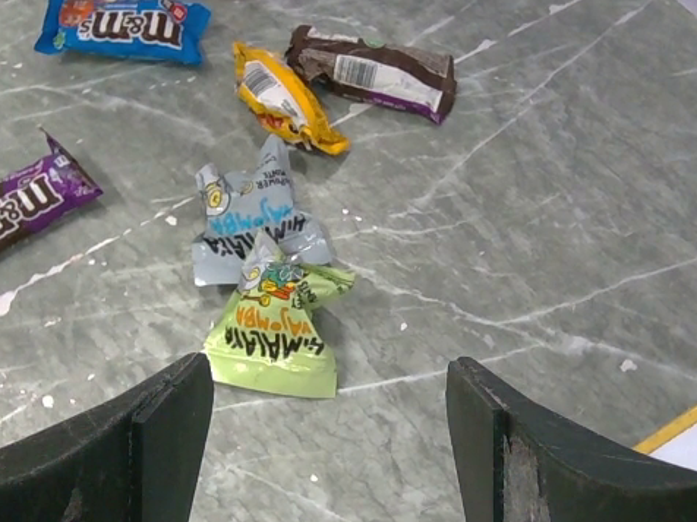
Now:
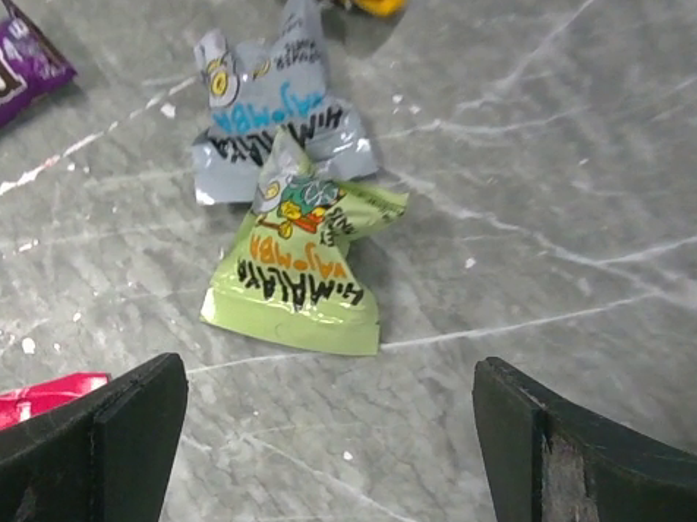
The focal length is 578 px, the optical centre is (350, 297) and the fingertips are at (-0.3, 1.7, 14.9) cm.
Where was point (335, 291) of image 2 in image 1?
[302, 345]
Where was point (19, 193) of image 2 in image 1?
[48, 282]
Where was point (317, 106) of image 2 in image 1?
[286, 214]
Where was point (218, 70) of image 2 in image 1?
[214, 190]
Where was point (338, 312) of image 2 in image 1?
[305, 361]
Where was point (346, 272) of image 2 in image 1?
[311, 329]
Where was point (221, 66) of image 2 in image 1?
[216, 187]
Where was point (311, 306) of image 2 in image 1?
[283, 358]
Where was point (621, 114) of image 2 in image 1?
[505, 221]
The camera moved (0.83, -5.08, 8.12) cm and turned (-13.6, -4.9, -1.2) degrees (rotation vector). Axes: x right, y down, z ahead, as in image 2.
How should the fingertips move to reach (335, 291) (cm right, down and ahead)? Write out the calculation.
Same point in image 1: (302, 345)
Lens distortion: small
With the camera's turn undone = (302, 345) rotated by (13.6, 4.9, 1.2) degrees = (352, 206)
Parallax in y = 206 − 291 = -85 px
Pixels from centre = 206 − 297 = -91 px
Depth = (focal length × move down − pixels from centre × move ahead) / parallax = (578 × (-5.08) − (-91) × 8.12) / (-85) = (-2936.24 − (-738.92)) / (-85) = -2197.32 / (-85) = 25.9 cm
Right of the camera = (x − centre x) × depth / focal length = (335 − 350) × 25.9 / 578 = -0.7 cm
Down from the camera = (y − centre y) × depth / focal length = (291 − 297) × 25.9 / 578 = -0.3 cm
From the fingertips = (right, down, depth) − fingertips = (-0.7, -0.3, 25.9) − (-0.3, 1.7, 14.9) = (-0.4, -2.0, 11.0) cm
Between the fingers? no
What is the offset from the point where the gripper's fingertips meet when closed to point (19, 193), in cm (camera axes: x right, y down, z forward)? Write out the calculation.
Same point in image 1: (48, 282)
Lens distortion: small
With the camera's turn undone = (48, 282) rotated by (13.6, 4.9, 1.2) degrees = (101, 139)
Parallax in x = 101 − 19 = 82 px
Pixels from centre = 101 − 350 = -249 px
Depth = (focal length × move right − pixels from centre × move ahead) / parallax = (578 × 0.83 − (-249) × 8.12) / 82 = (479.74 − (-2021.88)) / 82 = 2501.62 / 82 = 30.5 cm
Right of the camera ≈ -17.7 cm
Down from the camera ≈ -5.5 cm
From the fingertips = (right, down, depth) − fingertips = (-17.7, -5.5, 30.5) − (-0.3, 1.7, 14.9) = (-17.4, -7.2, 15.6) cm
Between the fingers? no
